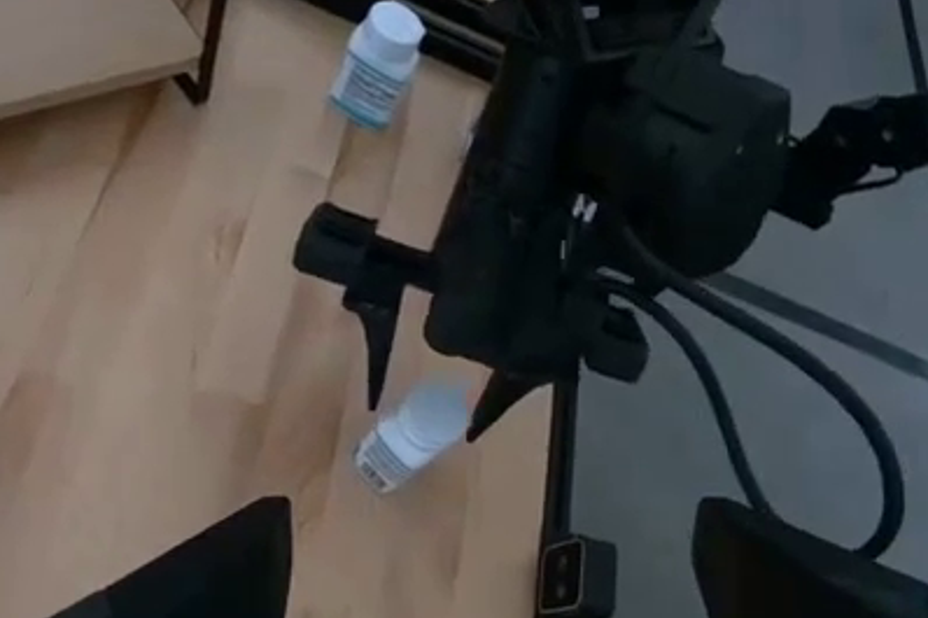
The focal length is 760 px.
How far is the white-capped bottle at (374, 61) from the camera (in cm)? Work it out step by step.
Real size ≈ 4.8 cm
Edges: (347, 51), (411, 75)
Size in the image = sqrt((411 - 347)^2 + (75 - 51)^2) = 68 px
Distance = focal length * real size / size in the image = 760 * 4.8 / 68 = 53.6 cm
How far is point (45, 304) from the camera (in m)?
0.444
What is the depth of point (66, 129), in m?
0.492
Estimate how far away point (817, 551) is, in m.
0.086
